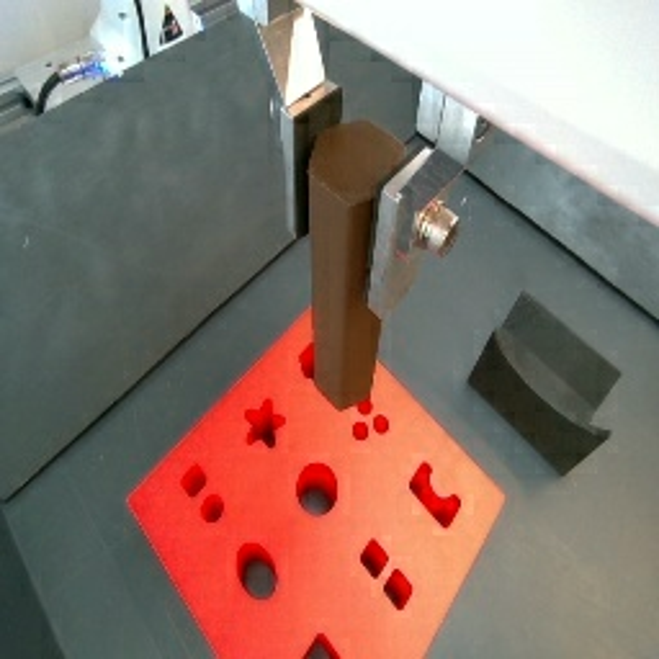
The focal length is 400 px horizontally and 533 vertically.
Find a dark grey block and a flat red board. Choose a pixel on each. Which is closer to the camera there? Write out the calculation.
Dark grey block: at (544, 374), depth: about 45.6 cm
Flat red board: at (323, 490), depth: about 38.8 cm
Depths: 38.8 < 45.6
Closer to the camera: flat red board
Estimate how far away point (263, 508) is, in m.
0.33
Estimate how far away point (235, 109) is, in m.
0.47
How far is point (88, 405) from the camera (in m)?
0.40
